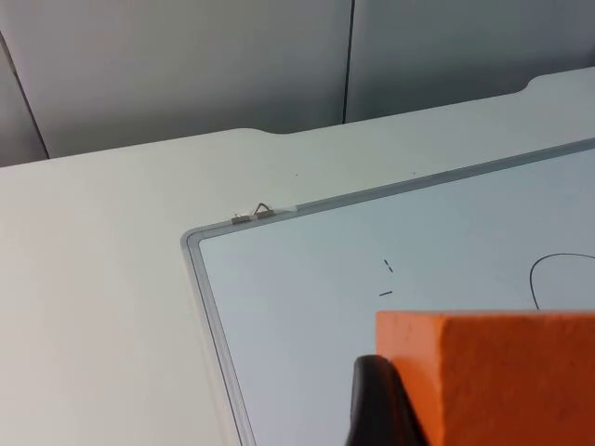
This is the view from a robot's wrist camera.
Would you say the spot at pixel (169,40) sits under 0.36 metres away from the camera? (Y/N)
N
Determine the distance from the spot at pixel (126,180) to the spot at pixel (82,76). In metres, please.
Approx. 0.139 metres
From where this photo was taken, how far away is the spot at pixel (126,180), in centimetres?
Approx. 65.3 centimetres
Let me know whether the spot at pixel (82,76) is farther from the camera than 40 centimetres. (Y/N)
Y
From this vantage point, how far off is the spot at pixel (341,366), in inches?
Approx. 18.7 inches
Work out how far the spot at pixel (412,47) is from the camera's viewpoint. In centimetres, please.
Approx. 76.0 centimetres
